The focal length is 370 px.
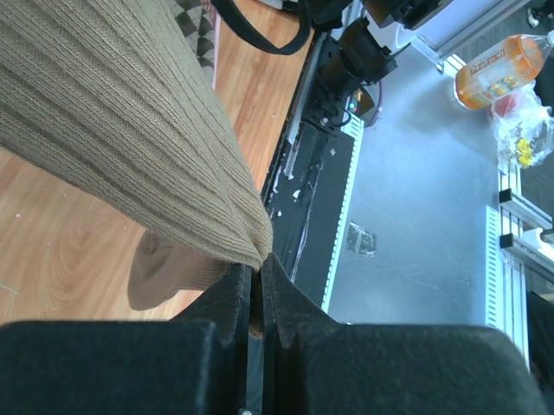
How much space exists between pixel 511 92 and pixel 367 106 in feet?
1.183

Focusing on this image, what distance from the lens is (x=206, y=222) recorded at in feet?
0.362

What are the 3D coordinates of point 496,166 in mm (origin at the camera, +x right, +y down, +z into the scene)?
(493, -92, 857)

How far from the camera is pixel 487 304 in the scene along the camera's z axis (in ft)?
2.282

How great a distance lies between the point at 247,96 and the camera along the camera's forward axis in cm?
55.1

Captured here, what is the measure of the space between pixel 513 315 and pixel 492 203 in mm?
228

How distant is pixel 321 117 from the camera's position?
0.606 m

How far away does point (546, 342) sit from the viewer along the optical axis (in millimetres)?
825

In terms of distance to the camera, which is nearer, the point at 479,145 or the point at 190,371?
the point at 190,371

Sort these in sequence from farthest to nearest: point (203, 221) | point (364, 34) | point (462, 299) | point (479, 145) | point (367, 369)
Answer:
point (479, 145) > point (462, 299) > point (364, 34) > point (203, 221) > point (367, 369)

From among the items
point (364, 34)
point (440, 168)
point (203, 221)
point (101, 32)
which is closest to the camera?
point (101, 32)

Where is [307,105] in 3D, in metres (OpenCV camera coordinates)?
(0.048, -0.164, 0.601)

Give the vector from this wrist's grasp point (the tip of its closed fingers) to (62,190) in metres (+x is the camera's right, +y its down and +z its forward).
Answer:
(-0.221, -0.038, 0.237)

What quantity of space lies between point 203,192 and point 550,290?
1016 millimetres

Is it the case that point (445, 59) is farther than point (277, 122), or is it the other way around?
point (445, 59)

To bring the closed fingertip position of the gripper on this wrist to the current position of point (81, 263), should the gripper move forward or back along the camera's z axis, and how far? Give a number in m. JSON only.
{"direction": "forward", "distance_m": 0.225}

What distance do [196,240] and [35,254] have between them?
1.070 feet

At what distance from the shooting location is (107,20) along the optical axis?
0.281 feet

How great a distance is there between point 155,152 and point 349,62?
0.538 m

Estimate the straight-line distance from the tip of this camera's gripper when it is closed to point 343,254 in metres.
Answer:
0.419

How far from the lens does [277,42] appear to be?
61.4cm

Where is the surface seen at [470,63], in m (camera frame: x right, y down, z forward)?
(0.424, -0.317, 0.835)

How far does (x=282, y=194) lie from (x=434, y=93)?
0.488 m

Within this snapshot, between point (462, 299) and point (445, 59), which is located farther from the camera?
point (445, 59)

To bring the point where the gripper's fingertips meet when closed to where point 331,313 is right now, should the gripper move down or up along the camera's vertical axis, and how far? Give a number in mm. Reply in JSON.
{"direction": "down", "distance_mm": 124}

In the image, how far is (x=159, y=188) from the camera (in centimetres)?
10.2

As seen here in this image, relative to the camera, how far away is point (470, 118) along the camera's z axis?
33.85 inches
